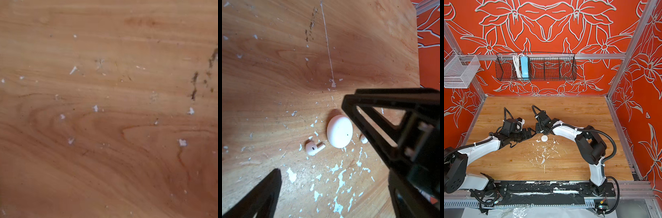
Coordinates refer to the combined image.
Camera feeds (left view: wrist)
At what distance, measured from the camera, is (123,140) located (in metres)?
0.176

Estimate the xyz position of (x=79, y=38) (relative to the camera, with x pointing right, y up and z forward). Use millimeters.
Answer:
(-19, 45, 206)

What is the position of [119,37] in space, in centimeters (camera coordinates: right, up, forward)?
(0.8, 4.4, 19.1)

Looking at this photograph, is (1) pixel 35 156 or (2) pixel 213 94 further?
(1) pixel 35 156

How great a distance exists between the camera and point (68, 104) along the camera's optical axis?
0.659ft

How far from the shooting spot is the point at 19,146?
21.5 centimetres

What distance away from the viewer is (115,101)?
184 millimetres

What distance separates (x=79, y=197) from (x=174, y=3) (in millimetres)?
134

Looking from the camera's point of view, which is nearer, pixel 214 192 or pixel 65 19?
pixel 214 192

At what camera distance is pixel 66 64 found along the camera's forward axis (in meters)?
0.208

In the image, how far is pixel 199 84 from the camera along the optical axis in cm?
15.9

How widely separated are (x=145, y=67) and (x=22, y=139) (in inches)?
4.17

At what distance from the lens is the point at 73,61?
8.10 inches

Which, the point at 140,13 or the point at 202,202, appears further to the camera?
the point at 140,13

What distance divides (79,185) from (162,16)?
0.118 metres

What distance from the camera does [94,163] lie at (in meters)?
0.182

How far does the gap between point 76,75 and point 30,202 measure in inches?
3.60
